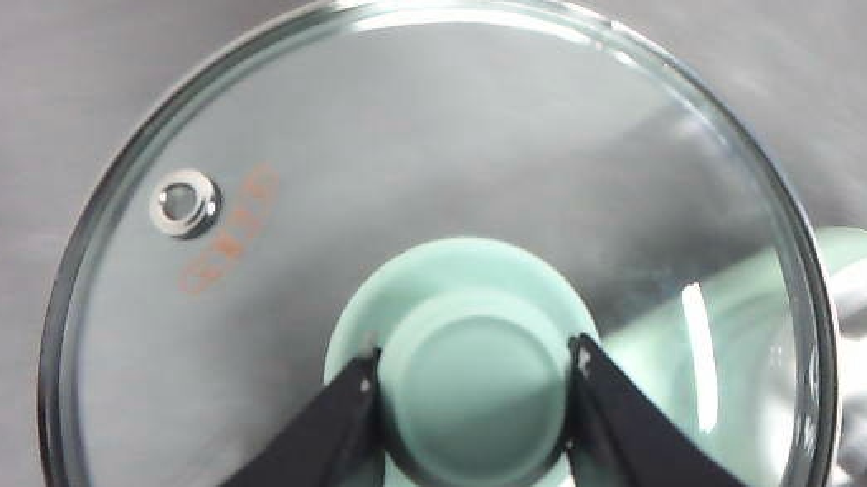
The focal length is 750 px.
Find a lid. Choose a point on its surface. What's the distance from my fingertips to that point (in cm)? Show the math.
Where the fingertips would meet: pixel (482, 365), depth ≈ 12.3 cm
Lid: pixel (385, 122), depth ≈ 14.6 cm
Ahead = object depth − fingertip depth = 14.6 − 12.3 = 2.3 cm
Right of the fingertips ≈ -1.9 cm
Down from the fingertips ≈ -4.2 cm
Total distance = √(ahead² + right² + down²) = √(2.3² + (-1.9)² + (-4.2)²) = 5.2 cm
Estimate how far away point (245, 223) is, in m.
0.143
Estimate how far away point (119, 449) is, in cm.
13.9
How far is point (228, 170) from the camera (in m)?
0.143
